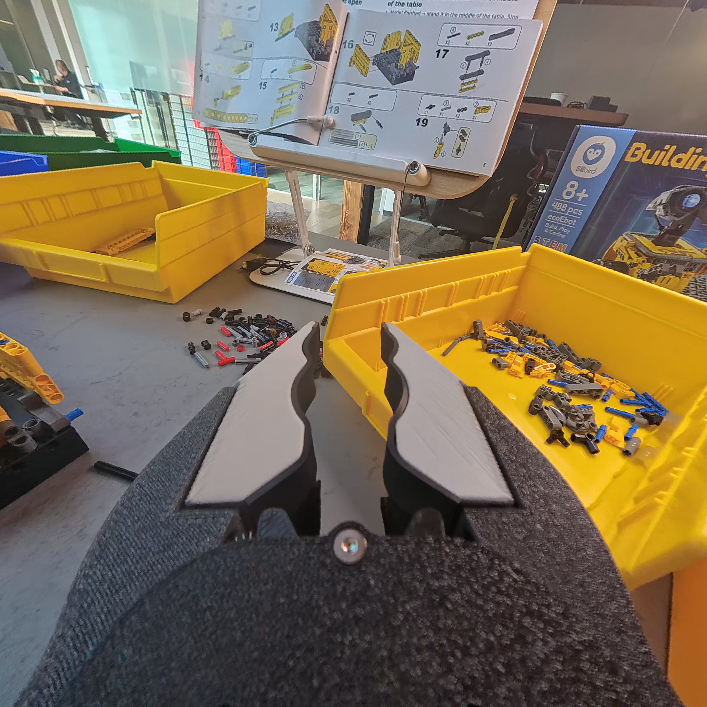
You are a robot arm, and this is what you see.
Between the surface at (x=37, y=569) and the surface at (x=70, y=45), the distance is 690 centimeters.
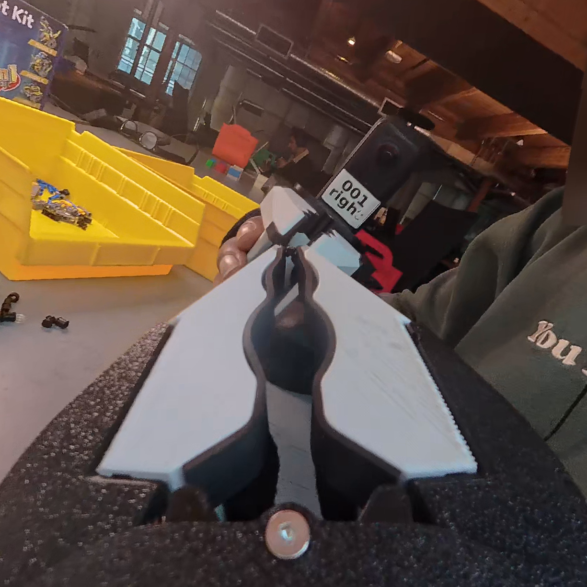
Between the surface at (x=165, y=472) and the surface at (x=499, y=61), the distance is 465 centimeters.
